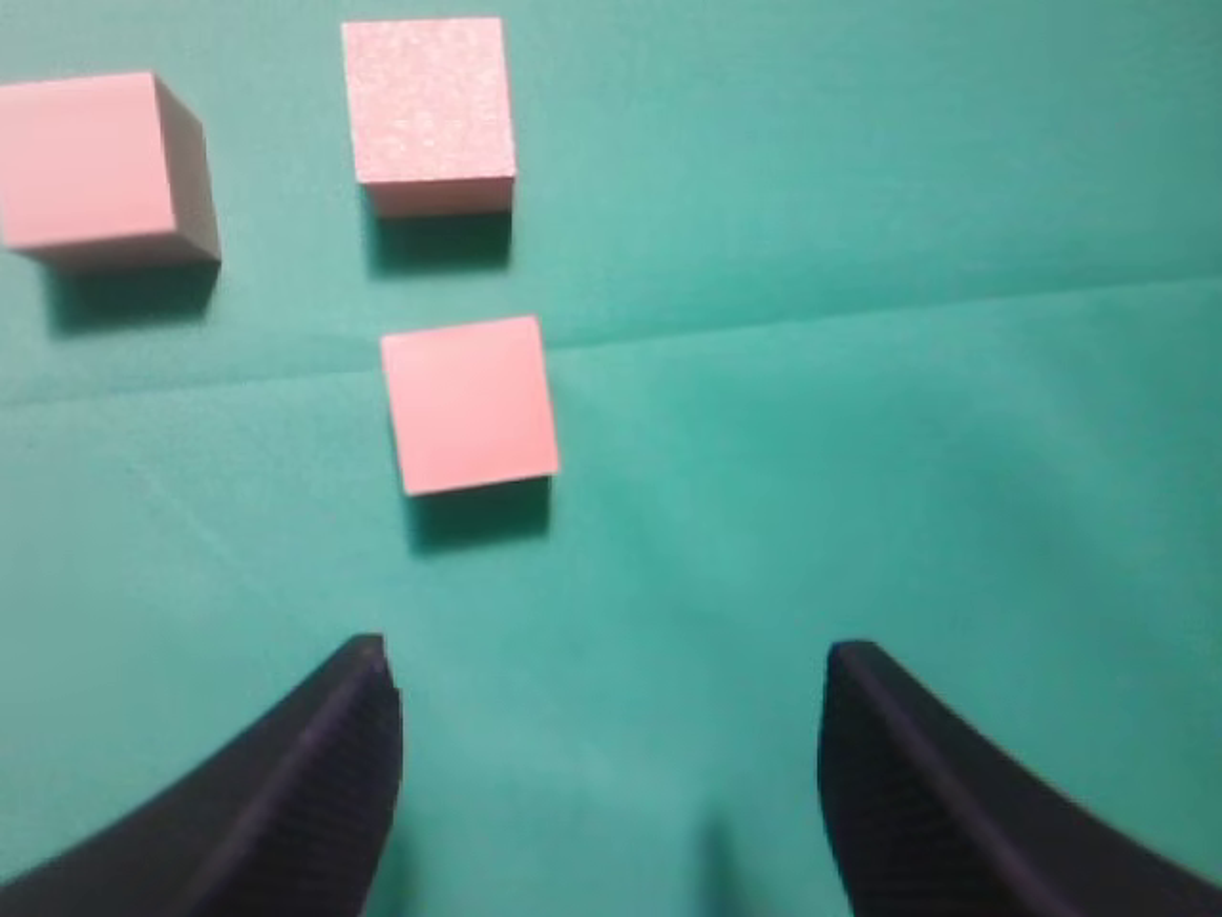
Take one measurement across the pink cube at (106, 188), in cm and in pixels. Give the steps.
Actual span ~ 3.4 cm
Edge pixels: (99, 77), (111, 264)
Span in pixels = sqrt((111 - 99)**2 + (264 - 77)**2) = 187 px
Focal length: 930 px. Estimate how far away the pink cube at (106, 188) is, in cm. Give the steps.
Distance from the camera = focal length * actual span / span in pixels = 930 * 3.4 / 187 = 16.9 cm
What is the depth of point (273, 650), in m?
0.201
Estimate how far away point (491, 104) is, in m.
0.179
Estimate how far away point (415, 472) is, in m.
0.176
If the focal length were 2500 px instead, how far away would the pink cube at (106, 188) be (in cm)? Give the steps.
Distance from the camera = focal length * actual span / span in pixels = 2500 * 3.4 / 187 = 45.5 cm
